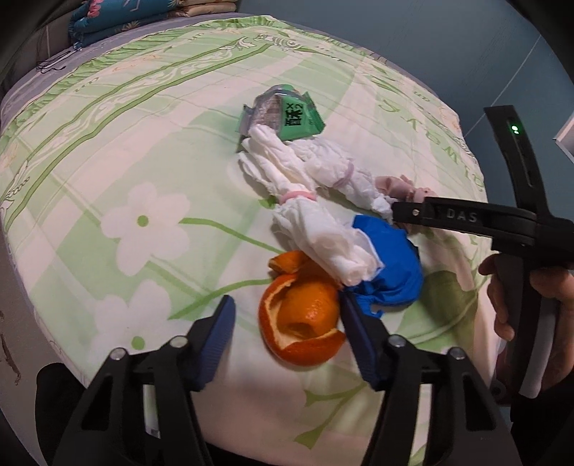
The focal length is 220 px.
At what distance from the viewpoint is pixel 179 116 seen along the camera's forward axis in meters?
0.194

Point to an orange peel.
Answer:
[301, 318]

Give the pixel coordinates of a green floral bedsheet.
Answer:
[125, 143]

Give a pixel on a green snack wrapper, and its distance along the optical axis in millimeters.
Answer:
(287, 118), 178 millimeters

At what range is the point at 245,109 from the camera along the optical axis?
0.179 metres

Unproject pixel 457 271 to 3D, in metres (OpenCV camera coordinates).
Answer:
(0.193, 0.032, 0.195)

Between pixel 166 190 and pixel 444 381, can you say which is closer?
pixel 444 381

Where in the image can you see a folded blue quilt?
(118, 18)

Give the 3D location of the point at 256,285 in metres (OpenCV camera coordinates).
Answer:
(-0.019, 0.025, 0.132)

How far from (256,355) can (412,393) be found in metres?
0.086

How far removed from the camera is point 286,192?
5.99 inches

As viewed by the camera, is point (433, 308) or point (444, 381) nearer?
point (444, 381)

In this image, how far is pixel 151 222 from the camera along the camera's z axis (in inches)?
5.15

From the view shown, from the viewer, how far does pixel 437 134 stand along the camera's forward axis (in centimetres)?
38.7

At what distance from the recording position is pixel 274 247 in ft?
0.488

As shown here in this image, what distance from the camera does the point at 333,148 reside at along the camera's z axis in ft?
0.545

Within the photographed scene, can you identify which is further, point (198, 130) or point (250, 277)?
point (198, 130)

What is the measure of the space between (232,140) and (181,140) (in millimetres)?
51

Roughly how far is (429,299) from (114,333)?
0.240 metres

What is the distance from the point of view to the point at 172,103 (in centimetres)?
20.4
